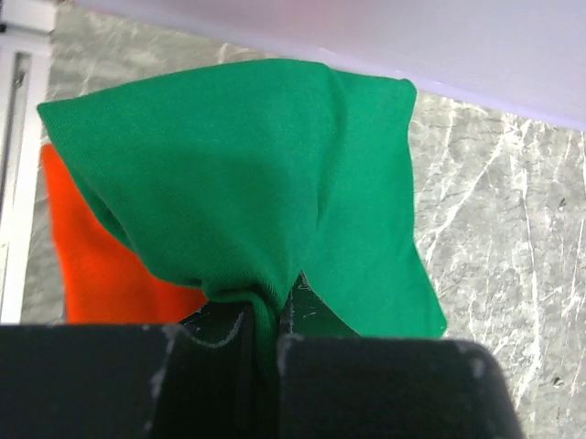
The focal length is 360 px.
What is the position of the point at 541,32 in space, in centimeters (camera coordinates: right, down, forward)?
(16.9, -12.8, 24.0)

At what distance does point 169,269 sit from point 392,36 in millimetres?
238

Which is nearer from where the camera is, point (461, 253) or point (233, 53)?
point (233, 53)

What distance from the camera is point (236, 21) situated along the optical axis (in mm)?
266

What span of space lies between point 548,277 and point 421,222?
0.180 meters

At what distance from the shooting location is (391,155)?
290mm

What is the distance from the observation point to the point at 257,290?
0.105 metres

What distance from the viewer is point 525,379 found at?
0.372 meters

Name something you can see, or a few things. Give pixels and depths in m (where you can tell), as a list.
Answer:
- orange t-shirt (101, 265): 0.192 m
- green t-shirt (246, 173)

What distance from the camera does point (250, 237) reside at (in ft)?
0.425

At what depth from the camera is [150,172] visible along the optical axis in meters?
0.135

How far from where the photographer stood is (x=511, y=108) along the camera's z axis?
36.9 centimetres

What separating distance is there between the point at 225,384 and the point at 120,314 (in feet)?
0.523

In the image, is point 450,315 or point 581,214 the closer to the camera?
point 450,315

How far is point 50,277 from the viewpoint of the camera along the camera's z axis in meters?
0.234

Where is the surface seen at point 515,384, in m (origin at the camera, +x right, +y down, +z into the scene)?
(0.233, 0.169, 0.368)

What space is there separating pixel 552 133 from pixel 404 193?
234 mm
